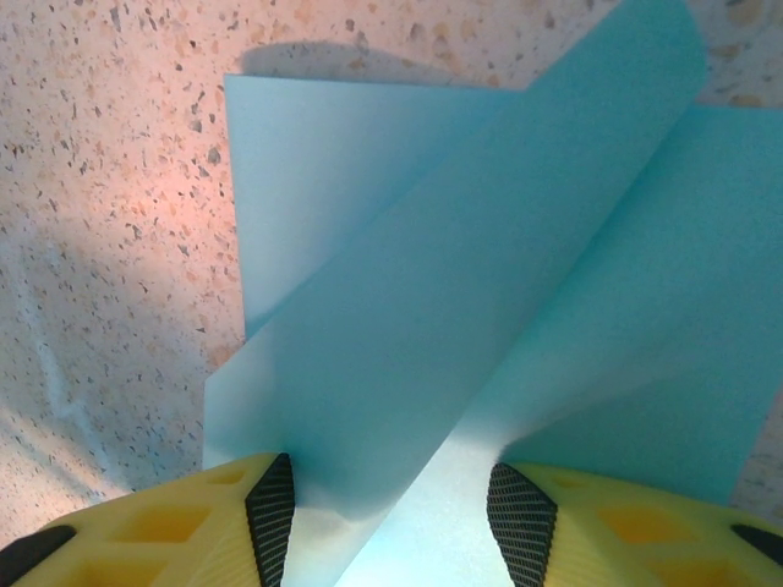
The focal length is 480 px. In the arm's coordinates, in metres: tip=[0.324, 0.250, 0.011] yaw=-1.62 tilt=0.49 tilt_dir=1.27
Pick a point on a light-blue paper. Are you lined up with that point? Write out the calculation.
Light-blue paper: pixel (536, 274)
Going straight down, the gripper lands at: (400, 476)
Gap right in the image ≈ 0.022 m
Gap up in the image ≈ 0.043 m
Image right, in the arm's axes = (cos(yaw), sin(yaw)) = (cos(-1.62), sin(-1.62)) = (-0.049, -0.999)
Image up, in the arm's axes = (-sin(yaw), cos(yaw)) = (0.999, -0.049)
Move = gap right · image right + gap up · image up = 0.022 · (-0.049, -0.999) + 0.043 · (0.999, -0.049) = (0.042, -0.024) m
Target = tip + move = (0.324, 0.250) + (0.042, -0.024) = (0.366, 0.226) m
Length of the move = √(0.042² + (-0.024)²) = 0.048 m
Lined up (within 0.02 m)? 0.048 ≥ 0.02, so no
